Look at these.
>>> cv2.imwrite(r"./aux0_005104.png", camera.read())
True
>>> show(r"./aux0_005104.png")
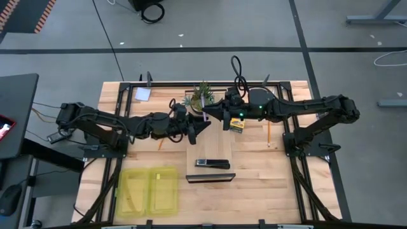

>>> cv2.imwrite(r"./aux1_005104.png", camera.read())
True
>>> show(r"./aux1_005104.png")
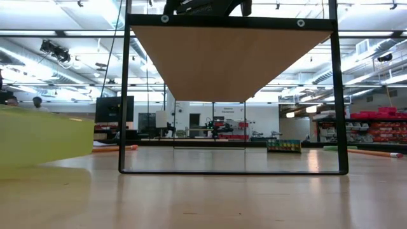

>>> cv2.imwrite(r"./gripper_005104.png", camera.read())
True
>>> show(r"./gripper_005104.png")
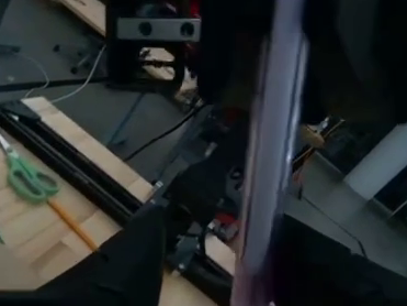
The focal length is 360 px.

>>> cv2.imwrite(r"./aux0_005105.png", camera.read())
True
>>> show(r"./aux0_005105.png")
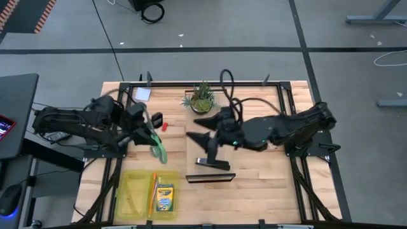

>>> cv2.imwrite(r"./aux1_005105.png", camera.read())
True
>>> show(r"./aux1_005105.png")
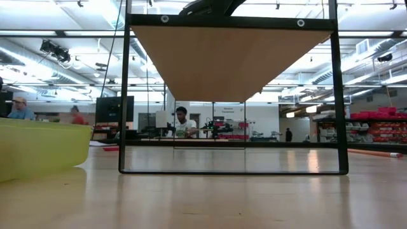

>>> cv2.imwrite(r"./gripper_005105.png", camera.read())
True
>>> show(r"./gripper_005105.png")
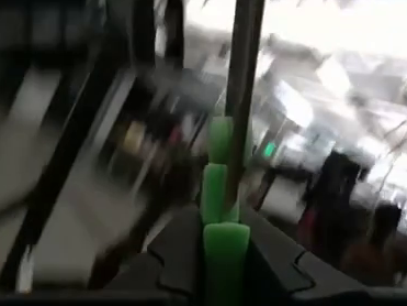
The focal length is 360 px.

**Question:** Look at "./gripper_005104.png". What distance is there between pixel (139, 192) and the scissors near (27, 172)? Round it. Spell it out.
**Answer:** Nine inches.

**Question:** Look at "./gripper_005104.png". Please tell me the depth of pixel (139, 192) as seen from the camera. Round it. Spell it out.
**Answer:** Twenty-eight inches.

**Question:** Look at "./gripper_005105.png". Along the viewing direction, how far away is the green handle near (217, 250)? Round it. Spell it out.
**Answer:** Three inches.

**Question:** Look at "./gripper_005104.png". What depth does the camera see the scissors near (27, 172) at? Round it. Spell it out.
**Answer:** Twenty-two inches.

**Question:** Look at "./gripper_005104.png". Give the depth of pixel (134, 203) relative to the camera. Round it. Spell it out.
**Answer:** Twenty-five inches.

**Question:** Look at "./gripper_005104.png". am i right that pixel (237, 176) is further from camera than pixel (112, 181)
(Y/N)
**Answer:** N.

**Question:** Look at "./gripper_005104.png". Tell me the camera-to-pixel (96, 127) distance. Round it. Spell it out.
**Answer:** One hundred ten inches.

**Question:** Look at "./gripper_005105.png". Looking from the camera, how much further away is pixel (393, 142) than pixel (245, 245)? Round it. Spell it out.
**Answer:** One hundred ninety-eight inches.

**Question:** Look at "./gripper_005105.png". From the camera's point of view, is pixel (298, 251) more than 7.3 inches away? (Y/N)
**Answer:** N.

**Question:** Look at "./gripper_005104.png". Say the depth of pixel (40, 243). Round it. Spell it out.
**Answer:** Eighteen inches.

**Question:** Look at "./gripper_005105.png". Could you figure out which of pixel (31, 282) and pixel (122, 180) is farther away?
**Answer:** Pixel (122, 180).

